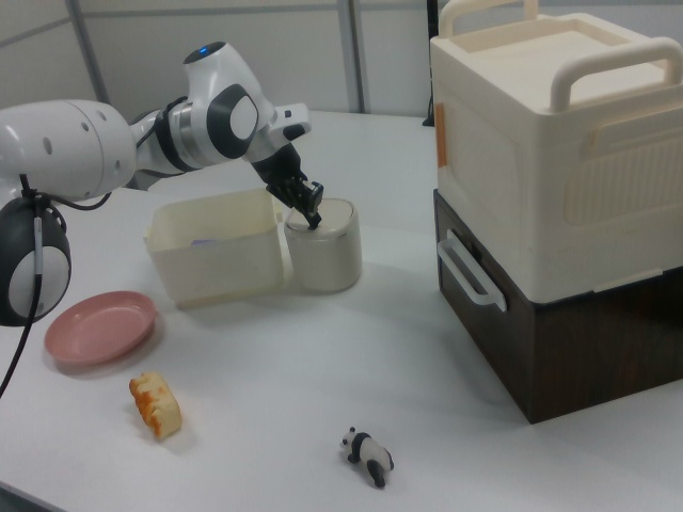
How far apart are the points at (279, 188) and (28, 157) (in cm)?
51.9
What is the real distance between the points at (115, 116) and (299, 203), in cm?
43.2
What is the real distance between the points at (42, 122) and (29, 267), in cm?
15.6
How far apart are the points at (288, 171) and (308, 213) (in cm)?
11.3
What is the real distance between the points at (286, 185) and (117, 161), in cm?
41.5
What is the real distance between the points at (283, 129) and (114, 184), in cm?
34.2
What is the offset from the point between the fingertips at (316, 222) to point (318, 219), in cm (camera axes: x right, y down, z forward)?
0.4, -0.5, -1.5
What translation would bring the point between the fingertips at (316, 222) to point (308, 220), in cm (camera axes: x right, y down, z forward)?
-1.3, -0.3, -1.5
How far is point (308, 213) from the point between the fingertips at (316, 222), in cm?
3.2
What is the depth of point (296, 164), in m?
1.051
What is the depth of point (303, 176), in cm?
106.4
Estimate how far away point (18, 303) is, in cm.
56.7
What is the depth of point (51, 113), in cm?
64.7
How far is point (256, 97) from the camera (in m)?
0.965
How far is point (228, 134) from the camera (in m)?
0.886
